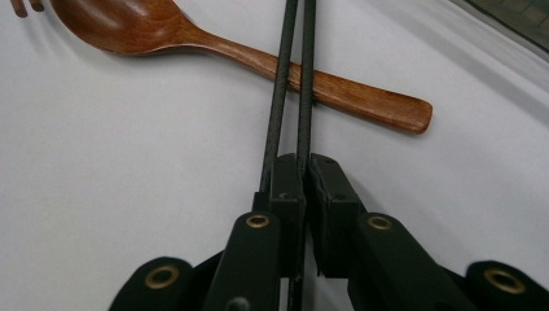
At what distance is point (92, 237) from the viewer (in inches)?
4.28

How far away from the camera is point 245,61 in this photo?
126 millimetres

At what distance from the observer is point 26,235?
110 mm

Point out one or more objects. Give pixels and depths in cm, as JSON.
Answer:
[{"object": "black chopsticks", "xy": [306, 79], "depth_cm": 11.9}, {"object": "glossy wooden spoon", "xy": [194, 39], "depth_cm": 12.8}]

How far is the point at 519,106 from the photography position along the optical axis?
0.393ft

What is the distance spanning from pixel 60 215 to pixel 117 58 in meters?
0.08

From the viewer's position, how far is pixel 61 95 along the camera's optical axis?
134 millimetres

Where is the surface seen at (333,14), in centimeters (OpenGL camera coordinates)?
(3.0, 7.2, -14.4)

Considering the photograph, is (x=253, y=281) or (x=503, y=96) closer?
(x=253, y=281)

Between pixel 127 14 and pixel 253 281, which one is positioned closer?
pixel 253 281

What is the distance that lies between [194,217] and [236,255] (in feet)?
0.19

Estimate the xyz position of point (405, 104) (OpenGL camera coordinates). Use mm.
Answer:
(55, 21, -116)

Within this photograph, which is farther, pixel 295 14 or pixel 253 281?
pixel 295 14

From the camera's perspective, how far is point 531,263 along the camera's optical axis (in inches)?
3.84

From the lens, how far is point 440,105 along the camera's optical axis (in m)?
0.12

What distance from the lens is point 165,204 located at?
0.368ft

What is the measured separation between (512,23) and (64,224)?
21.4 cm

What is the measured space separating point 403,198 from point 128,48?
13.6cm
